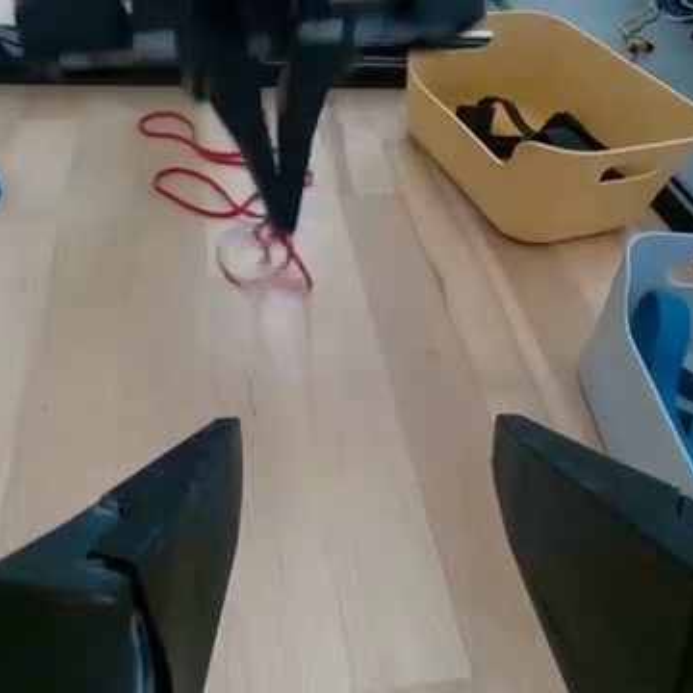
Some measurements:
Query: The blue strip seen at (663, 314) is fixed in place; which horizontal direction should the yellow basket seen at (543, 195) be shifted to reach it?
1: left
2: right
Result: 2
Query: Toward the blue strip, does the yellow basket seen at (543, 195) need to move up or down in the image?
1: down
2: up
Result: 1
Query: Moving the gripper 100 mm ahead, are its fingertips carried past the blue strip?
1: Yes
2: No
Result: 2
